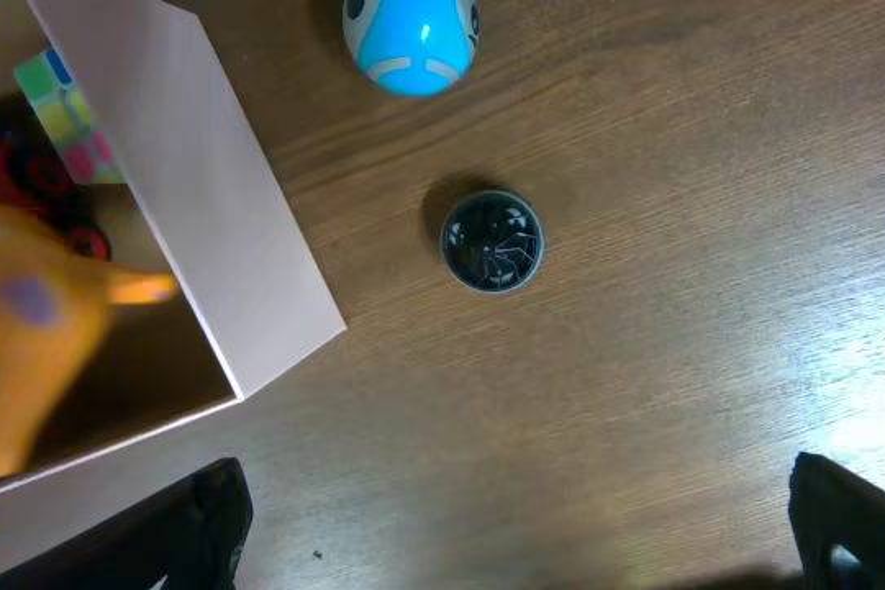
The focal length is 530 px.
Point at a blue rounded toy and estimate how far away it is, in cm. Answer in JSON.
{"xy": [408, 35], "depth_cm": 21.8}
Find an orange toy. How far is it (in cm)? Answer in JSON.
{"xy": [56, 289], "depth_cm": 17.7}
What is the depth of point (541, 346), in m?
0.302
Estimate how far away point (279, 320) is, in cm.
25.4
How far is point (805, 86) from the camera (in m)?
0.254
